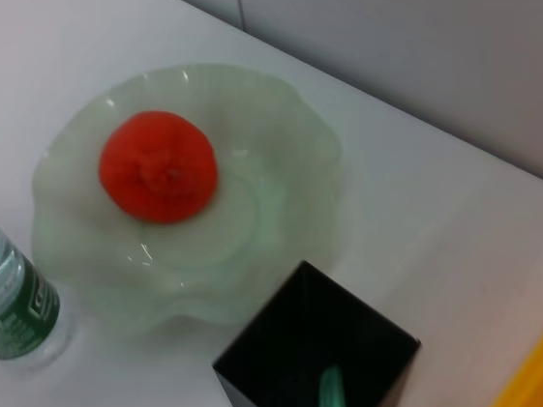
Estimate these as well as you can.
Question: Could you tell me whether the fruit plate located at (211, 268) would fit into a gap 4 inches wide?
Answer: No.

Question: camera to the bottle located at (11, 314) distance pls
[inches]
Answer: I'd estimate 13.3 inches.

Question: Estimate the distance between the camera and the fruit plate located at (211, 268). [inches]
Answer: It's about 16.7 inches away.

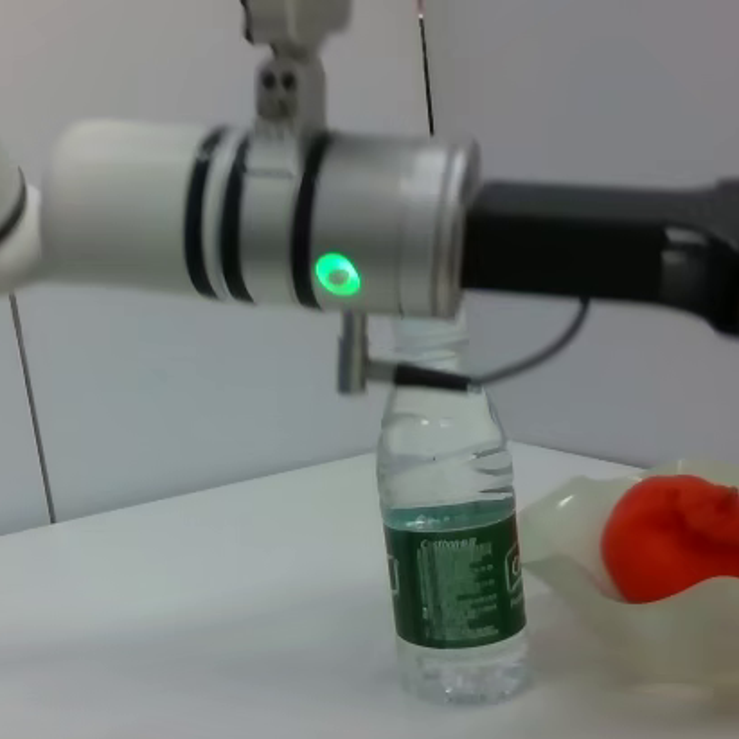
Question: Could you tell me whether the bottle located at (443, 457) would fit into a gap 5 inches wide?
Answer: Yes.

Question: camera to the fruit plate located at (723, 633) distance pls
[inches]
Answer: I'd estimate 17.5 inches.

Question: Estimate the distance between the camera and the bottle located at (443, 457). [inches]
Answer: It's about 18.4 inches away.

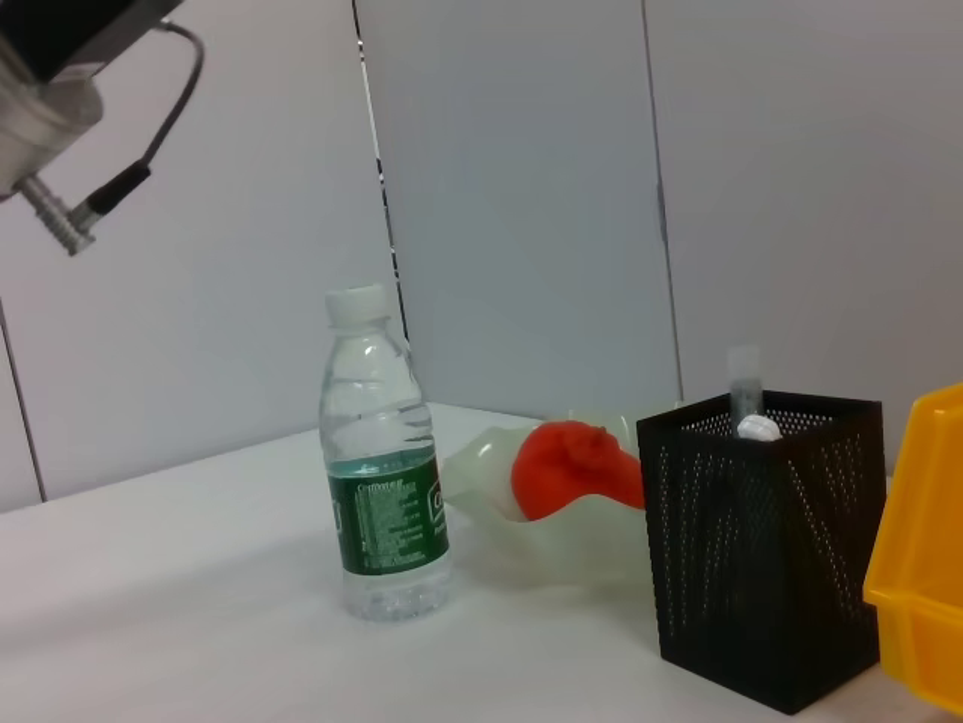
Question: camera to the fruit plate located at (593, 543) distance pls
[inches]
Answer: I'd estimate 18.6 inches.

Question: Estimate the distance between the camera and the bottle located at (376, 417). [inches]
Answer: It's about 18.5 inches away.

